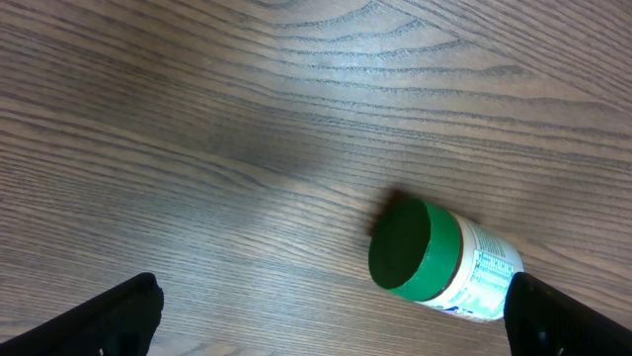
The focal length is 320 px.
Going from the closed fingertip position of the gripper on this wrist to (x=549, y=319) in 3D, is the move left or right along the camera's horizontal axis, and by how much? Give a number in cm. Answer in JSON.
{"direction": "right", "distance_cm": 5.7}

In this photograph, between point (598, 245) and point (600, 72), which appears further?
point (598, 245)

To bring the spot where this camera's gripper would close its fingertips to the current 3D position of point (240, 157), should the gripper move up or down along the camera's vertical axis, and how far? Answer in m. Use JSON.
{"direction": "up", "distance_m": 0.048}

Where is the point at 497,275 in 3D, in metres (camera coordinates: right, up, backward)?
(0.113, -0.061, -0.201)

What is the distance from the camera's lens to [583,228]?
282mm

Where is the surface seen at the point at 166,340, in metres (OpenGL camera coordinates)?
(-0.125, -0.133, -0.261)

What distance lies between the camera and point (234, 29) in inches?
7.44

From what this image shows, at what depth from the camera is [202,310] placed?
25.6 cm

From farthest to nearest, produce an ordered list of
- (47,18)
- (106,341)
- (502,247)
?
1. (502,247)
2. (47,18)
3. (106,341)

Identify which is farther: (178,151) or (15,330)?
(15,330)

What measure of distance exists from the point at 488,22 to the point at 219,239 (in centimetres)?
23.8

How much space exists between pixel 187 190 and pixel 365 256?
14.5cm

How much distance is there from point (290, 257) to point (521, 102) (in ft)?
0.678

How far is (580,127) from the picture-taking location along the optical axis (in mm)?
246

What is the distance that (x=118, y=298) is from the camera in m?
0.072

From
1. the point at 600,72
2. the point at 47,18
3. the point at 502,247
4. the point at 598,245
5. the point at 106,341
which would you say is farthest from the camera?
the point at 598,245

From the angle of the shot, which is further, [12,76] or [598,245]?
[598,245]

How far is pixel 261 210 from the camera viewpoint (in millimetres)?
232

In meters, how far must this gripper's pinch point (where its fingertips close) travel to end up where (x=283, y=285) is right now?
0.173

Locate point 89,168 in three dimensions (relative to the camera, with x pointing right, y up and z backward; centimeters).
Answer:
(-14.8, 0.6, -20.5)

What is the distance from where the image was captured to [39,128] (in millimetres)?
193

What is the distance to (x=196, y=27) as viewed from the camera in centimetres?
18.6

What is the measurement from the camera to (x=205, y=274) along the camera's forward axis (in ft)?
0.801

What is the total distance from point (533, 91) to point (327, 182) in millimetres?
163

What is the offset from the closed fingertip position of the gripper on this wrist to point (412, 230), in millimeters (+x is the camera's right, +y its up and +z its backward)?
(62, 0, -112)

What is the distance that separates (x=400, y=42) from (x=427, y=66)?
2.5cm

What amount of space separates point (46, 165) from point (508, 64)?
0.312m
